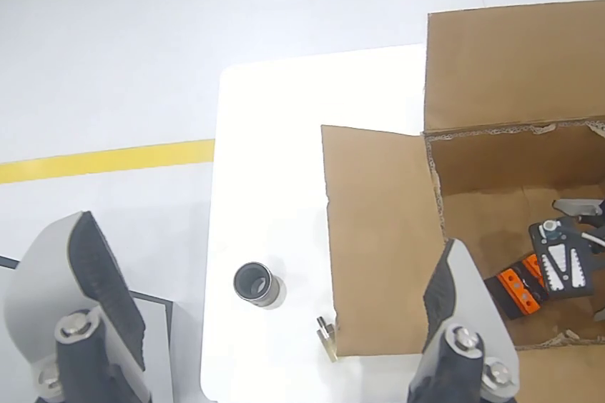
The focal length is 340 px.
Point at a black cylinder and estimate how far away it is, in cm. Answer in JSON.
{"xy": [257, 284], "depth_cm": 44.6}
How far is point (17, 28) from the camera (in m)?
1.708
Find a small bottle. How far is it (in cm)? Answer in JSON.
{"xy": [326, 346], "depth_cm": 46.7}
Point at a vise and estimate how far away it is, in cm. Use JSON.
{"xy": [519, 292], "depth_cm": 41.0}
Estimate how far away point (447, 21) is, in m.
0.325
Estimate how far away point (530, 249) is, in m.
0.475
